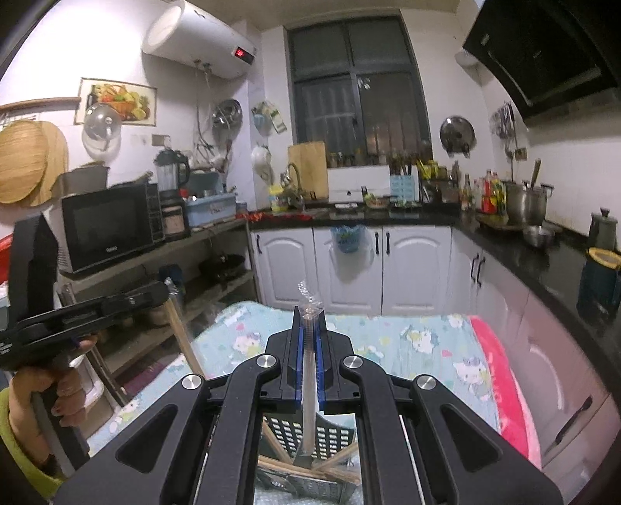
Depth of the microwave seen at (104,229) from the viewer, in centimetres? 62.3 centimetres.
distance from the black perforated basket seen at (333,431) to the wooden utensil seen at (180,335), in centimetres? 20.5 centimetres.
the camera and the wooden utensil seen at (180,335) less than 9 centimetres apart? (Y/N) N.
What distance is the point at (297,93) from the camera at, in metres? 1.842 metres.
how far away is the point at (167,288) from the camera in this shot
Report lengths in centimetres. 18.3 centimetres.
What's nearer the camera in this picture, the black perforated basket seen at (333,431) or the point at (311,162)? The black perforated basket seen at (333,431).
